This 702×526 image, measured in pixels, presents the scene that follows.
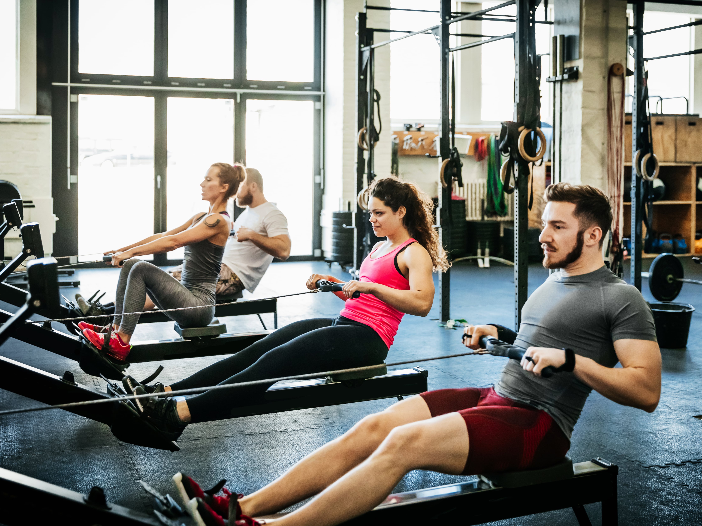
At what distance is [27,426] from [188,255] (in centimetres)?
100

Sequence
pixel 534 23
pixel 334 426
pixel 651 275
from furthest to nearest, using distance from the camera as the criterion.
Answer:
pixel 651 275
pixel 534 23
pixel 334 426

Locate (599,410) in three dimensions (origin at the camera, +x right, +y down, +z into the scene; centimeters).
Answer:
(110, 65, 322)

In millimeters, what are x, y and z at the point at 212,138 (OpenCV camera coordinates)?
(-1710, -1533, 8960)

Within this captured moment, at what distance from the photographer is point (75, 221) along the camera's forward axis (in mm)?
8468

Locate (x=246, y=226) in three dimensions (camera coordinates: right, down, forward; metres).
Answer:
(-0.58, -0.20, 4.07)

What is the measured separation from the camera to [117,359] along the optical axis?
10.2ft

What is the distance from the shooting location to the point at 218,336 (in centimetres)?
338

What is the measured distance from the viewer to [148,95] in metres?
8.62

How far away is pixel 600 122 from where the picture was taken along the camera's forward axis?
19.1 ft

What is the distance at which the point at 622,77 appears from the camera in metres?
5.88

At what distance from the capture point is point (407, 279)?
2.54m

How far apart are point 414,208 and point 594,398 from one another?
4.80 feet

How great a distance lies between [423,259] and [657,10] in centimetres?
934

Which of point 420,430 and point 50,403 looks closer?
point 420,430

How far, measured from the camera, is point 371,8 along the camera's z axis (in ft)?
20.3

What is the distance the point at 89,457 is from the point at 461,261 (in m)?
7.22

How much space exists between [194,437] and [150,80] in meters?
6.66

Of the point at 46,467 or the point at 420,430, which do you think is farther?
the point at 46,467

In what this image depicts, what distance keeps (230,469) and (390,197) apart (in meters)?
1.11

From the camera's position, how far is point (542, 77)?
8454mm

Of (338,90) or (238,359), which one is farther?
(338,90)

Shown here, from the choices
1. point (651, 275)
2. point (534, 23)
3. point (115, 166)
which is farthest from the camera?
point (115, 166)
